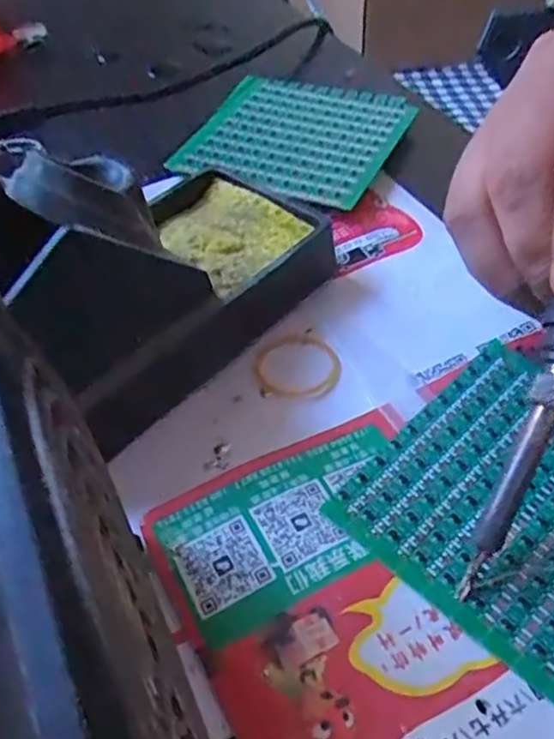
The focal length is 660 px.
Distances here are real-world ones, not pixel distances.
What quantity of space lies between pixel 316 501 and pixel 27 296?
4.00 inches

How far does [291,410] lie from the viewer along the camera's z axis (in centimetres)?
23.5

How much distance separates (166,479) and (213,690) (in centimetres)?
7.0

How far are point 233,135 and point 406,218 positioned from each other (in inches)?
4.07

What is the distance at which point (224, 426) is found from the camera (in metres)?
0.233

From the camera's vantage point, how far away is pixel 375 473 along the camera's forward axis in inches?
8.08

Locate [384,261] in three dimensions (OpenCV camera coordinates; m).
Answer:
(0.047, -0.047, 0.291)

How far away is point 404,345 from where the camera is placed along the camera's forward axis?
25.5 centimetres

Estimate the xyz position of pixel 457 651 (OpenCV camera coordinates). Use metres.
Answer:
(0.049, 0.077, 0.169)

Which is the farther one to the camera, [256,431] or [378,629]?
[256,431]

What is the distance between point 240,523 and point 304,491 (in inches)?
0.89

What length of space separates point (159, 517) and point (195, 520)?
11 mm

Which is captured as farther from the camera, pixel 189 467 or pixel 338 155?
pixel 338 155

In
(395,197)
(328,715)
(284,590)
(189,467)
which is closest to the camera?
(328,715)

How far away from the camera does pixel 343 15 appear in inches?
38.96

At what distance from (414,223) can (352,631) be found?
19.6cm

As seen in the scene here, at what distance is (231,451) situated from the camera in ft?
0.736

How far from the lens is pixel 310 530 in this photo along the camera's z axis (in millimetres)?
196

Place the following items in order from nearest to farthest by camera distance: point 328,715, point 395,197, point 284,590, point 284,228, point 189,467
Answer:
point 328,715 → point 284,590 → point 189,467 → point 284,228 → point 395,197

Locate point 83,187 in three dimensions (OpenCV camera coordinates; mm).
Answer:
(-56, -52, 202)

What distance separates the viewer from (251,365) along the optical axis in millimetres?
252

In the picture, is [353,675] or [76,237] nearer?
[353,675]

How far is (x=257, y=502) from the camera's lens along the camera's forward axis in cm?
20.3
